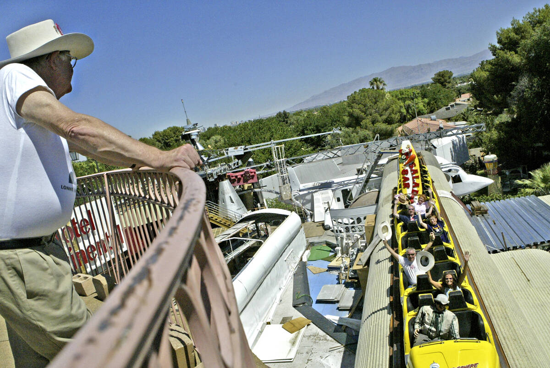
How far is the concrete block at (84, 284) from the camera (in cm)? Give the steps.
Opposite edges: (73, 284), (93, 284)
True size ≈ 24.2 cm
Size in the image = 93 - 73 = 20 px
Focal length ≈ 400 px
Depth = focal length · true size / size in the image = 400 · 24.2 / 20 = 484.0 cm
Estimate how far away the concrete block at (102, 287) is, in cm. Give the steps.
Opposite edges: (103, 274), (103, 300)
True size ≈ 31.1 cm
Size in the image = 300 - 274 = 26 px
Depth = focal length · true size / size in the image = 400 · 31.1 / 26 = 478.5 cm
